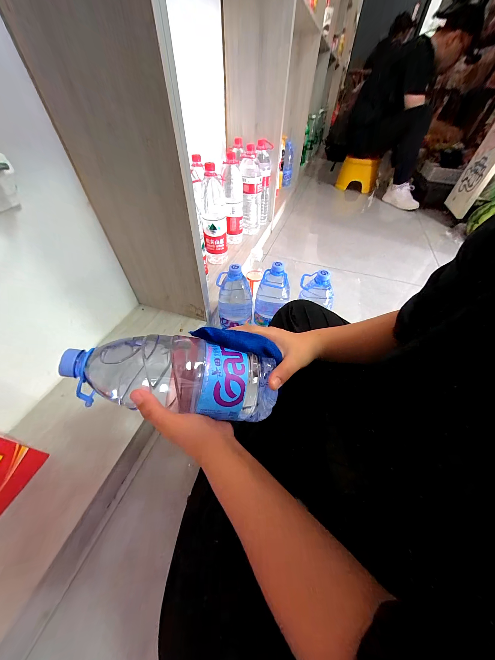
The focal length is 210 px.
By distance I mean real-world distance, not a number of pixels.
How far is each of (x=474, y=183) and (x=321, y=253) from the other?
95.6cm

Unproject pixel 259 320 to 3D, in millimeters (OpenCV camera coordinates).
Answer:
(38, -28, 652)

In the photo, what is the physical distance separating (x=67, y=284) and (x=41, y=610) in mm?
562

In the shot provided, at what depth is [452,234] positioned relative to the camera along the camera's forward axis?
116.6cm

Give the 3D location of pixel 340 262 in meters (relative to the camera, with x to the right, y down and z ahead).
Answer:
(0.432, -0.310, 0.991)

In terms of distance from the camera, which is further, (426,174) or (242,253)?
(426,174)

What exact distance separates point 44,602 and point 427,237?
182.6 centimetres

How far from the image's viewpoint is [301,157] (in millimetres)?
1740

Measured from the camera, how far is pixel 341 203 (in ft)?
5.239

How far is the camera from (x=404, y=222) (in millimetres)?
1340

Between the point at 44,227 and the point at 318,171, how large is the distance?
2302mm

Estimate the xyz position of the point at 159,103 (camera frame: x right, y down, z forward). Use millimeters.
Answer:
(-134, -342, 324)

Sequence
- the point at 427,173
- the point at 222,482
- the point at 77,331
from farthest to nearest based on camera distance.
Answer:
the point at 427,173 > the point at 77,331 > the point at 222,482

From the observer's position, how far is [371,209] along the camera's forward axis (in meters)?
1.532

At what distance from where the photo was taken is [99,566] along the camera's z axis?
383 millimetres

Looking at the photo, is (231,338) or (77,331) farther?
(77,331)

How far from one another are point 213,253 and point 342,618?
850 millimetres

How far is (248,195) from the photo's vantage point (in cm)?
88.5

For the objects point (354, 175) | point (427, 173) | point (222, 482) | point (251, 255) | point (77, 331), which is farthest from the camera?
point (354, 175)

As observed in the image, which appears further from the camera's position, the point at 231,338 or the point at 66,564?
the point at 66,564

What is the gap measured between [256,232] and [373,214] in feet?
3.317

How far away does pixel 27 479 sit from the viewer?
37.7 cm

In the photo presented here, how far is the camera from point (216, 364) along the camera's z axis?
0.829ft
